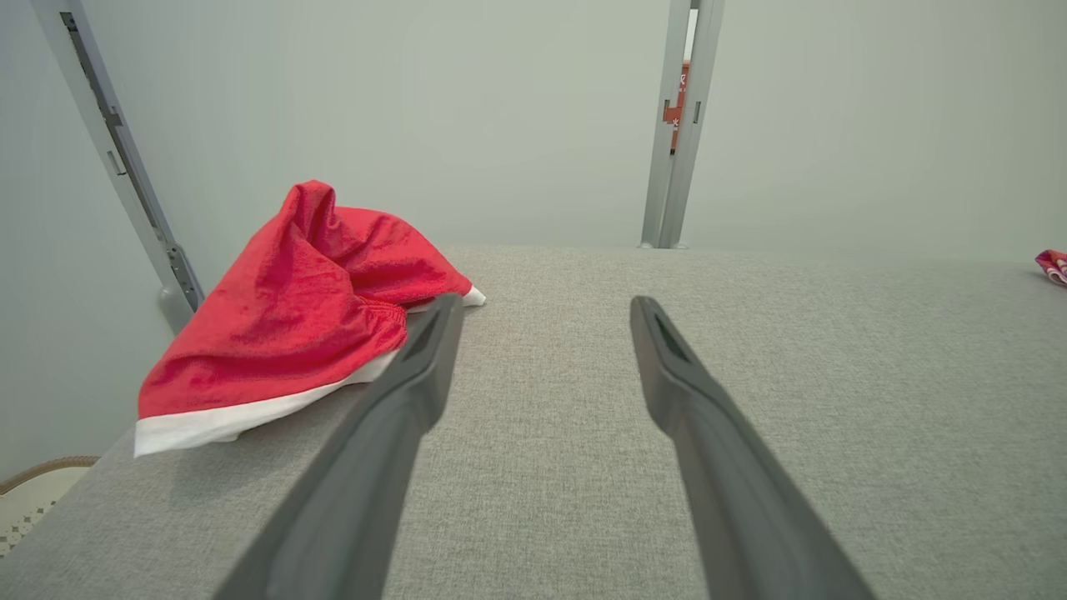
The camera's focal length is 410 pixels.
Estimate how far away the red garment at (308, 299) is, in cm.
25.2
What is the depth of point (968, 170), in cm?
70.1
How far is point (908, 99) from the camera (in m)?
0.651
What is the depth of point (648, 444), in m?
0.235
